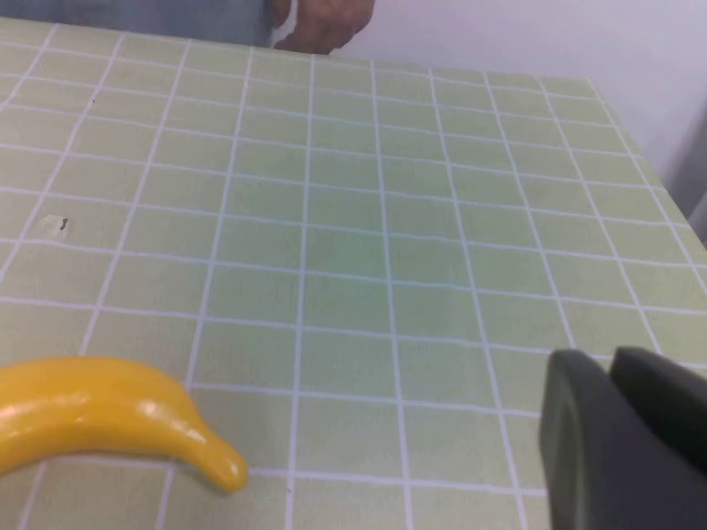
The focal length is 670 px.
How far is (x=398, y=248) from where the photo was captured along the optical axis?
439mm

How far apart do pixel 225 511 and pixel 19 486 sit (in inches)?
3.29

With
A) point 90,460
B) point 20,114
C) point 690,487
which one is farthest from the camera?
point 20,114

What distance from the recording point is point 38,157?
44.8 centimetres

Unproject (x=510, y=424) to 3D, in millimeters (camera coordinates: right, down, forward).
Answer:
(81, 74, 342)

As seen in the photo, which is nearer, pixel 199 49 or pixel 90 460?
pixel 90 460

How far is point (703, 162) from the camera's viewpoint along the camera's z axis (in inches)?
35.87

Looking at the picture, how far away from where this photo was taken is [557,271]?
451 mm

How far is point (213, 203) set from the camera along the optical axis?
0.44 m

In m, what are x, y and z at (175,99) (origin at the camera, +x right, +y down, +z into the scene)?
(-0.141, -0.144, 0.540)

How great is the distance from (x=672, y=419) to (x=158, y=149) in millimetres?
444

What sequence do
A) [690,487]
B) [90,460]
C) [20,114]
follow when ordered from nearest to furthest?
[690,487] → [90,460] → [20,114]

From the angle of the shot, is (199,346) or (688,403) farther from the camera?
(199,346)

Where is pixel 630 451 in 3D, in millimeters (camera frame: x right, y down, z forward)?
(33, 20, 79)

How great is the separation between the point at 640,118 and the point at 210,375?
2.422ft

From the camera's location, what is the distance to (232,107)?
54.7 centimetres

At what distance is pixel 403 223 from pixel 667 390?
1.213 ft

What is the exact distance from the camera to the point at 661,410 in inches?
3.59

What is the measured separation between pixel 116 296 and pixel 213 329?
0.186 feet

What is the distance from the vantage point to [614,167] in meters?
0.58

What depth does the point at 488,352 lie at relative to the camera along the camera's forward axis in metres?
0.38

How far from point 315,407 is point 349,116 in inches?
12.54

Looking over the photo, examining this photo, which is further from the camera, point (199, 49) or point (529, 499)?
point (199, 49)
